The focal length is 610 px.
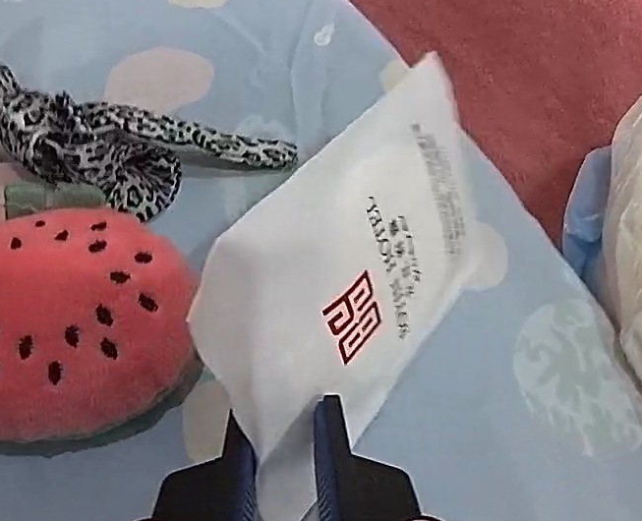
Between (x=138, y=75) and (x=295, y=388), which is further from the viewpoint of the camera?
(x=138, y=75)

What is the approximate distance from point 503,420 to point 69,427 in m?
0.109

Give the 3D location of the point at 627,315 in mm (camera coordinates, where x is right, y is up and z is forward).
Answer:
(92, -16, 165)

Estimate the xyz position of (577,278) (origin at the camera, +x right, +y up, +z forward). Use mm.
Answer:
(83, -6, 186)

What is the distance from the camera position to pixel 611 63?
12.09 inches

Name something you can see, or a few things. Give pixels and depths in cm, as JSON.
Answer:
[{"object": "dotted blue sheet", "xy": [108, 24], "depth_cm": 26.5}, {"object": "watermelon plush", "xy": [49, 328], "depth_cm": 12.5}, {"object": "white wipe packet", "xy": [364, 260], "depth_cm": 13.2}]

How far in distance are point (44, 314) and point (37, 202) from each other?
0.118ft

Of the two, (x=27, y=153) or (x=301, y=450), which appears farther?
(x=27, y=153)

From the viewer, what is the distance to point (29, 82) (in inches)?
9.22

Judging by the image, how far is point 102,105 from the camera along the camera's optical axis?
0.615 feet

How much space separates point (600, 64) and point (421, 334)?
0.244 meters

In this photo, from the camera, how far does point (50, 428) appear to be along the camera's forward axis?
0.127 meters

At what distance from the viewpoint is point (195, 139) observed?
7.64 inches

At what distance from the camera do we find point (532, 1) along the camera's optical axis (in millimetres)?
324

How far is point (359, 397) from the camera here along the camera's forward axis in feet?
0.455

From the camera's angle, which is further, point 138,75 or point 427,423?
point 138,75

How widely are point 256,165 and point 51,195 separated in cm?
7.7

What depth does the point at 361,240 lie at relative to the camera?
13.1 cm
